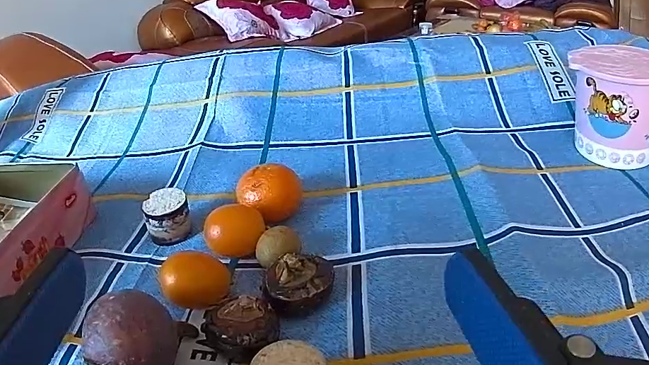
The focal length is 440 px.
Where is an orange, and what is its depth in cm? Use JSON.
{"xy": [272, 188], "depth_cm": 29.1}
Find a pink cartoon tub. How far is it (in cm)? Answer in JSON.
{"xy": [621, 83], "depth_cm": 24.5}
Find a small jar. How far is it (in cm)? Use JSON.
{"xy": [166, 213], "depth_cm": 28.3}
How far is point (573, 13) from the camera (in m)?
2.42
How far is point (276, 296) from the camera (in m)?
0.21
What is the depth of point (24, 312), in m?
0.07
